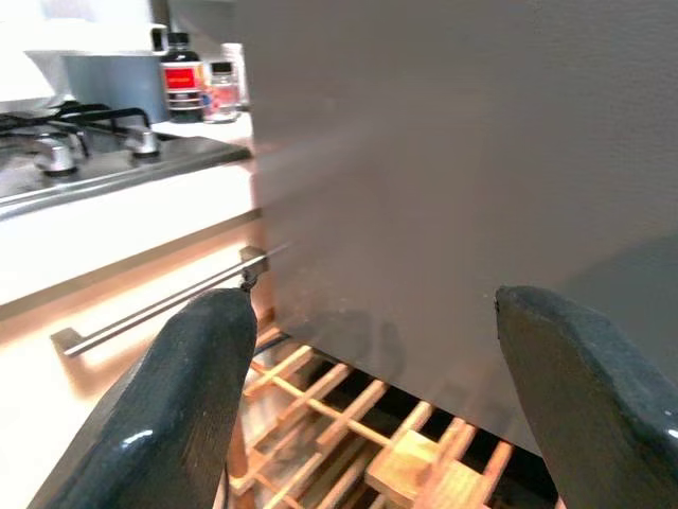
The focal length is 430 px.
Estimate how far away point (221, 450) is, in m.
0.08
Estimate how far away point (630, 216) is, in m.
0.23
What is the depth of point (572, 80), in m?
0.22
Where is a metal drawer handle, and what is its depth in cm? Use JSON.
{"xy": [71, 344], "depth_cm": 31.3}
